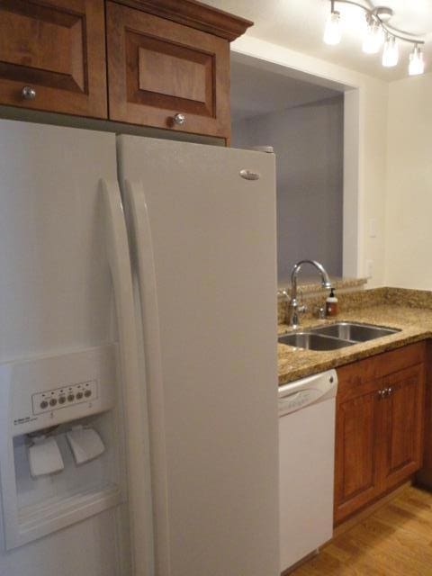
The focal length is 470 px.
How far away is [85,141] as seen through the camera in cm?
97

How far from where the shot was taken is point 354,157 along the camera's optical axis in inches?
115

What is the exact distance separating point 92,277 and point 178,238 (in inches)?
9.2

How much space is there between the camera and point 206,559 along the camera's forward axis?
126 centimetres

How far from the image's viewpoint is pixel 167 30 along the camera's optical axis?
47.9 inches

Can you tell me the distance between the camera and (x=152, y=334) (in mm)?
1028

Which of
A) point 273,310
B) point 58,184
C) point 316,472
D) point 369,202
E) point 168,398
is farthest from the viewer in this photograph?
point 369,202

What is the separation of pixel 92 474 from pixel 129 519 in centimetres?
13

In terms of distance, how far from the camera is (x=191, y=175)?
3.71 ft

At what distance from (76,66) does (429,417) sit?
2.31m

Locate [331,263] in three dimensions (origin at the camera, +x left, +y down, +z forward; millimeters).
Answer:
(-874, -187, 3541)

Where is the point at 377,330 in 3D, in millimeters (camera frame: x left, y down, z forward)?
(-865, 229, 2510)

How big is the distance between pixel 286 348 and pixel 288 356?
14cm

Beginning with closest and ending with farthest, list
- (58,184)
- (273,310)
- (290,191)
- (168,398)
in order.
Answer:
(58,184) < (168,398) < (273,310) < (290,191)

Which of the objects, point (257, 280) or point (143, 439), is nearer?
point (143, 439)

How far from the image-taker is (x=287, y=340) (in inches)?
95.8

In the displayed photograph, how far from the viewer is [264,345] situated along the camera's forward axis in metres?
1.35

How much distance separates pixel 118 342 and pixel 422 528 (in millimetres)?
1972

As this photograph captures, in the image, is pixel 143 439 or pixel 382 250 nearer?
pixel 143 439

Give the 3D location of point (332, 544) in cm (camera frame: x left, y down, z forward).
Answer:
(-53, 116, 213)

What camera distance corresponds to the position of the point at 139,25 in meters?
1.16

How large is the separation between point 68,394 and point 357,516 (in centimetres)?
185

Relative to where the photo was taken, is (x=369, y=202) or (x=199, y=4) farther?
(x=369, y=202)
